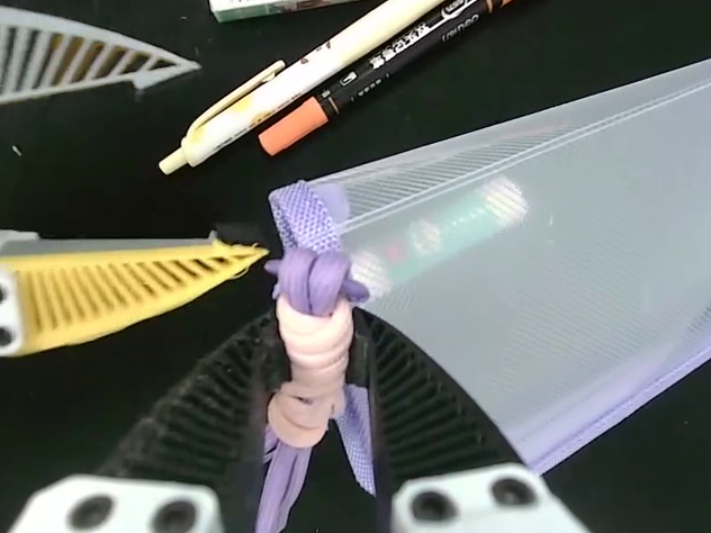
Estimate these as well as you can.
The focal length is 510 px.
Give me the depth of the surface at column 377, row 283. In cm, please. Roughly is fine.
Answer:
21 centimetres
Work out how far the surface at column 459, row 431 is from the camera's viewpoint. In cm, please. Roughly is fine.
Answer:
9 centimetres
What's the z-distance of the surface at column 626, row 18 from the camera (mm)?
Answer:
201 millimetres
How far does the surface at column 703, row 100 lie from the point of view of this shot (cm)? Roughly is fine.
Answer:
21 centimetres
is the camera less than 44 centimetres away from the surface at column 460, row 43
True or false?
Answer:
true
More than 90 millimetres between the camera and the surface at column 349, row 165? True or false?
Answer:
true
